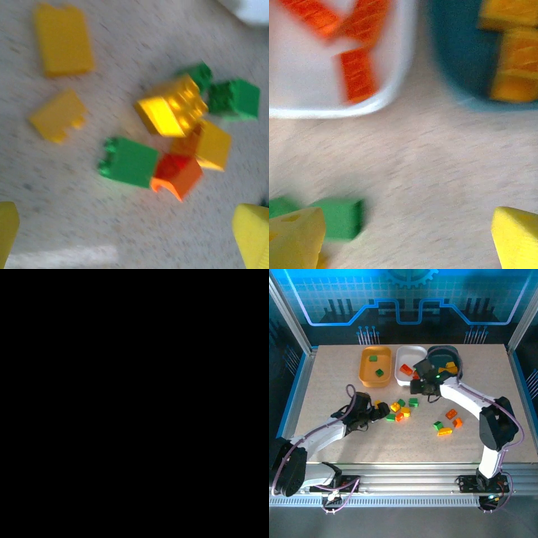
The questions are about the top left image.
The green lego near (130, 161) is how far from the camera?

About 15.9 cm from the camera.

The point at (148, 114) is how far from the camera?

About 16.9 cm from the camera.

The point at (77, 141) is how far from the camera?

About 15.3 cm from the camera.

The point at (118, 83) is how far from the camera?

About 17.1 cm from the camera.

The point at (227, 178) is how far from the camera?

About 25.0 cm from the camera.

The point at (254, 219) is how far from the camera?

About 8.1 cm from the camera.

